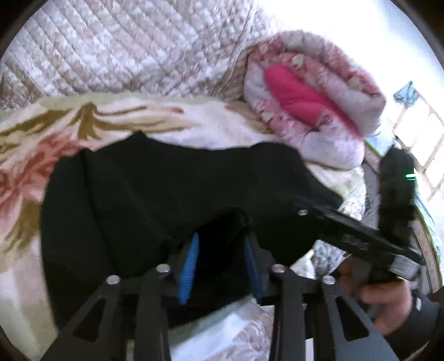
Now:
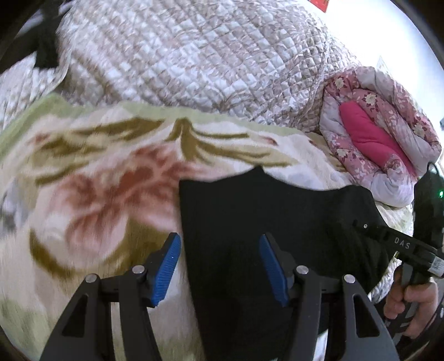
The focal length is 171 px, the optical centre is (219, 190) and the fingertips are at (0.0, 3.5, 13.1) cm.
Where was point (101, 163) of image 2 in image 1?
[15, 157]
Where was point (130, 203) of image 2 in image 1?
[24, 185]
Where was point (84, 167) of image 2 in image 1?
[4, 163]
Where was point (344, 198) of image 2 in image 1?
[257, 158]
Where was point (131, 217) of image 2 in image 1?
[24, 196]
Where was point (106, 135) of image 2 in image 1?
[22, 131]
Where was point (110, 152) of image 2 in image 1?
[23, 146]
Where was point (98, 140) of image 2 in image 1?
[15, 137]
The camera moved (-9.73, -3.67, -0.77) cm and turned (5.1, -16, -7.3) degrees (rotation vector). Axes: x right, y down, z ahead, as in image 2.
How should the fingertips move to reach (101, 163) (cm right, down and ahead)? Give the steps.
Same point in image 1: (15, 157)
Lens distortion: too large to triangulate
Estimated depth ≈ 20.4 cm
Right of the camera ≈ -17.3 cm
Down from the camera ≈ -3.9 cm
Offset = (right, down, depth) − fingertips = (-17.3, -3.9, 20.4) − (0.0, 3.5, 13.1) = (-17.3, -7.4, 7.3) cm
Would closing now pinch that exact spot? no
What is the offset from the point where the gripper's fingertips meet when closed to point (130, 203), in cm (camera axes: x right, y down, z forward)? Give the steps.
Same point in image 1: (24, 185)
Lens distortion: too large to triangulate
Estimated depth ≈ 16.8 cm
Right of the camera ≈ -9.8 cm
Down from the camera ≈ 1.4 cm
Offset = (right, down, depth) − fingertips = (-9.8, 1.4, 16.8) − (0.0, 3.5, 13.1) = (-9.8, -2.1, 3.7) cm
Would closing now pinch that exact spot? no
